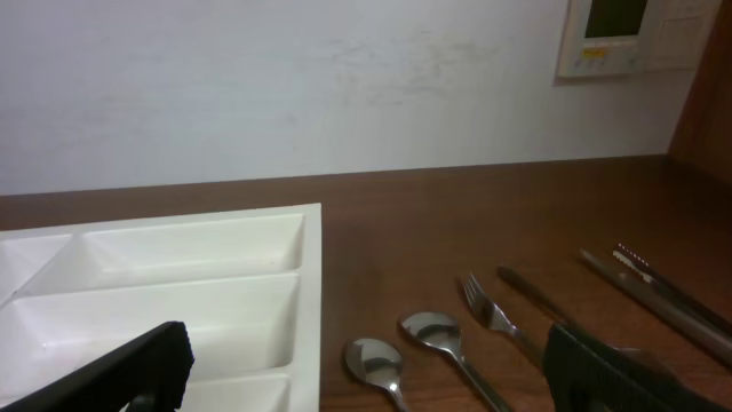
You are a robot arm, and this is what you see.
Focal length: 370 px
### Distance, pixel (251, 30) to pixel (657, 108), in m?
My estimate is 0.641m.

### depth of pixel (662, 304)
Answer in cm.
Maybe 32.3cm.

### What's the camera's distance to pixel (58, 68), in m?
0.525m or so.

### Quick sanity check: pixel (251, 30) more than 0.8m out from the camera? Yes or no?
no

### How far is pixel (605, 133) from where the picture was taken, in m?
0.610m or so.

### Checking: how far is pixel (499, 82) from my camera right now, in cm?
About 56.4cm.

